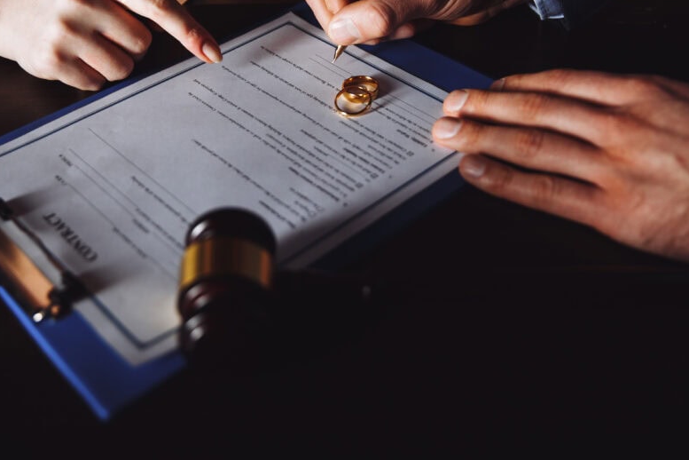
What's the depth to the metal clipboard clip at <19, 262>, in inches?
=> 15.7 in
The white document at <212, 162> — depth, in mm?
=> 455 mm
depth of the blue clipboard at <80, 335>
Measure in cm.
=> 36.8 cm
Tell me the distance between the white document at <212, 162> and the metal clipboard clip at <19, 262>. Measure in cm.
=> 10.9 cm
